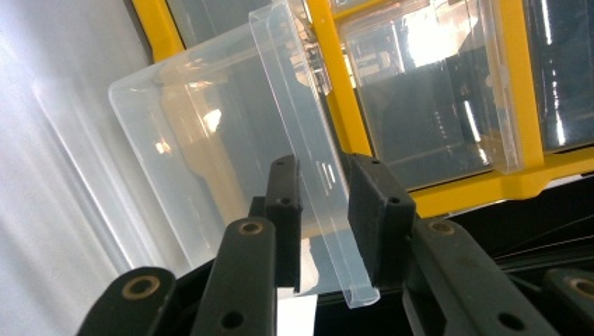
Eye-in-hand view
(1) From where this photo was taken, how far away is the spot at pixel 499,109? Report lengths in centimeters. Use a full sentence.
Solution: The spot at pixel 499,109 has a depth from the camera of 17.7 cm.
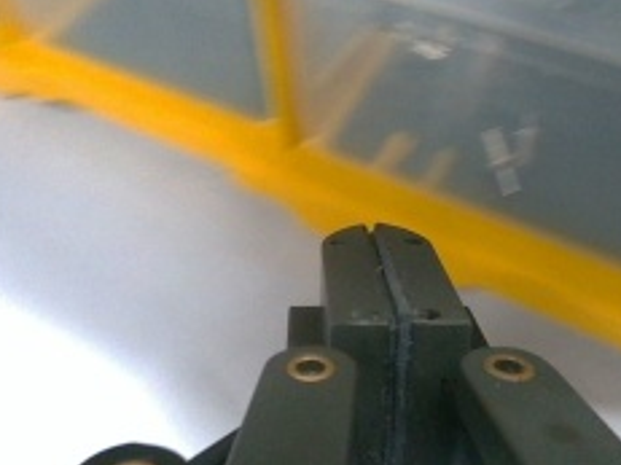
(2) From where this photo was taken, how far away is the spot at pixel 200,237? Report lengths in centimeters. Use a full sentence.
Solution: The spot at pixel 200,237 has a depth from the camera of 19.3 cm.
